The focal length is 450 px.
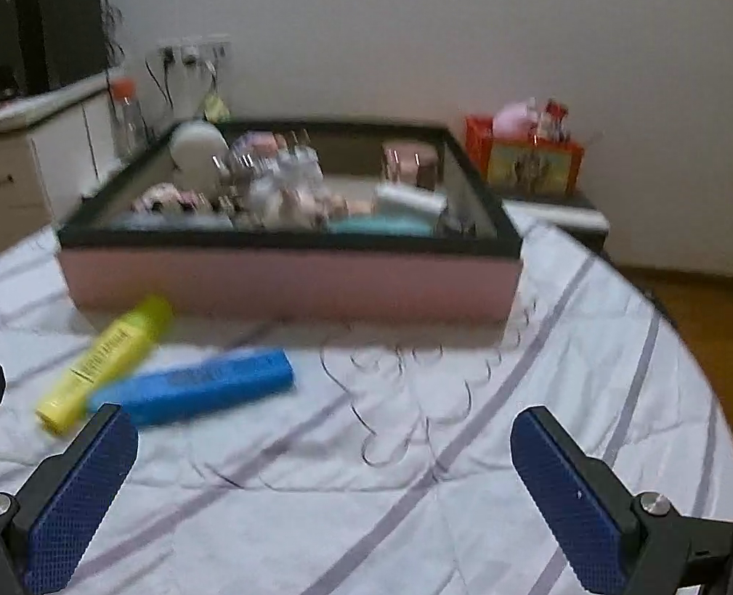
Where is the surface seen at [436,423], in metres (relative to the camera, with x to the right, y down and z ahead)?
(0.033, 0.059, 0.202)

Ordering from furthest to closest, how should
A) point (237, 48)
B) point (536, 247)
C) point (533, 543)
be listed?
point (237, 48) > point (536, 247) > point (533, 543)

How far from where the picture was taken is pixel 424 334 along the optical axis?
252mm

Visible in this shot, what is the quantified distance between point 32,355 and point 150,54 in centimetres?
131.8

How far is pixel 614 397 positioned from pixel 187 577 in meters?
0.220

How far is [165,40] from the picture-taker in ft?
3.690

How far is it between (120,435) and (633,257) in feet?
6.152

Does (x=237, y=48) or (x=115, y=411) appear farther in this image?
(x=237, y=48)

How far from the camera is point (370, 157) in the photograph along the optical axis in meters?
0.425

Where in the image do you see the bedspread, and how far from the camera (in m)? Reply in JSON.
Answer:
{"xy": [402, 511], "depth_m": 0.165}

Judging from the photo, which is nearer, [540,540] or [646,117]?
[540,540]

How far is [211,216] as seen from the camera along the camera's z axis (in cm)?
28.0

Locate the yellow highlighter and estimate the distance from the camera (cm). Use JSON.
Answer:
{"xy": [105, 362], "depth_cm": 20.1}

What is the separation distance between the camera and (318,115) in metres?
1.293

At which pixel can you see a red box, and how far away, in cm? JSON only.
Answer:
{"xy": [534, 159], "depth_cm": 115.4}

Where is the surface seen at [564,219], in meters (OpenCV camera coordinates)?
(0.525, -0.200, 1.092)

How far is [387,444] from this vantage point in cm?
19.2

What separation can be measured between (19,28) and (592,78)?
5.608 ft

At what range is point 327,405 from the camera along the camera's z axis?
8.19 inches

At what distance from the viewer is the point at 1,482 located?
0.142m
